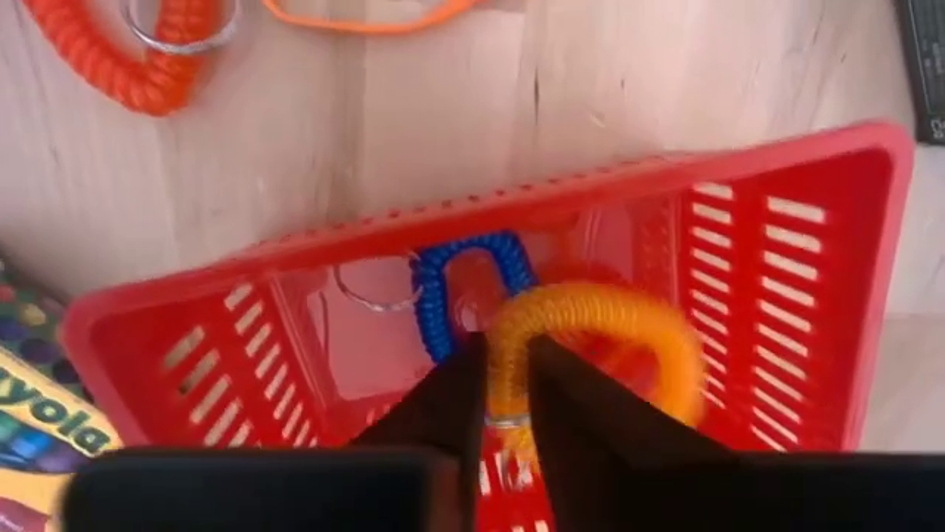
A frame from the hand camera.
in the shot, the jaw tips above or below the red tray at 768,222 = below
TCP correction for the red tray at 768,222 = 2.4 in right, then 1.0 in up
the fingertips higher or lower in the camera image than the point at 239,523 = higher
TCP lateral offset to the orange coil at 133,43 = 3.6 in left
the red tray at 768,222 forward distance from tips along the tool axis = 0.7 in
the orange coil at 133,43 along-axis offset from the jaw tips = 1.1 in
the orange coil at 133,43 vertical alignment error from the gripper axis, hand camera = 2.6 in up
